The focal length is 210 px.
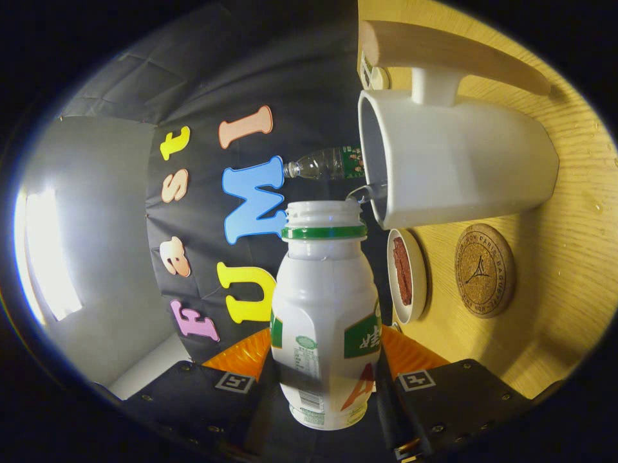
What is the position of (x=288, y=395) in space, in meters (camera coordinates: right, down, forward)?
(-0.016, 0.111, 0.088)

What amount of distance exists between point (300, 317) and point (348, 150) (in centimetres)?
32.5

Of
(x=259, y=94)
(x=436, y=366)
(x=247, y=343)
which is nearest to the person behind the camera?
(x=436, y=366)

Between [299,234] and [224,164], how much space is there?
2.859 feet

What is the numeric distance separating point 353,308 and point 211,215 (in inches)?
35.25

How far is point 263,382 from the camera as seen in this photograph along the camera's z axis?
6.8cm

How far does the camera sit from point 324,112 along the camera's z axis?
27.22 inches

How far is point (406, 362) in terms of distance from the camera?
7.2cm

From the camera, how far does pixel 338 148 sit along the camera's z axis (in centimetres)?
34.0

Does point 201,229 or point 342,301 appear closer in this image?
point 342,301

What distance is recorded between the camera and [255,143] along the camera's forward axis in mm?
766

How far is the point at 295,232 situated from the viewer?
88mm

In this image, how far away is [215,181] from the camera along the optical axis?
2.712 ft

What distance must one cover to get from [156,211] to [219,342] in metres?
0.862

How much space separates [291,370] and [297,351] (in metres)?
0.017

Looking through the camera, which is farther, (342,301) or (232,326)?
(232,326)

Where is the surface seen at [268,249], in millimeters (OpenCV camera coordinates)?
(-156, 80, 801)

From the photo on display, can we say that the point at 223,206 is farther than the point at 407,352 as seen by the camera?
Yes

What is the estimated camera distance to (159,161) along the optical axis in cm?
88.6

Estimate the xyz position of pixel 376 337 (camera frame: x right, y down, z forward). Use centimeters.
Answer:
(3.1, 5.8, 8.5)

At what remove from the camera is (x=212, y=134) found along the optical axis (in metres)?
0.797

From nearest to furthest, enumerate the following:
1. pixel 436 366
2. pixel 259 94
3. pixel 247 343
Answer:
1. pixel 436 366
2. pixel 247 343
3. pixel 259 94

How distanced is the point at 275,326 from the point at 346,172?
298 mm
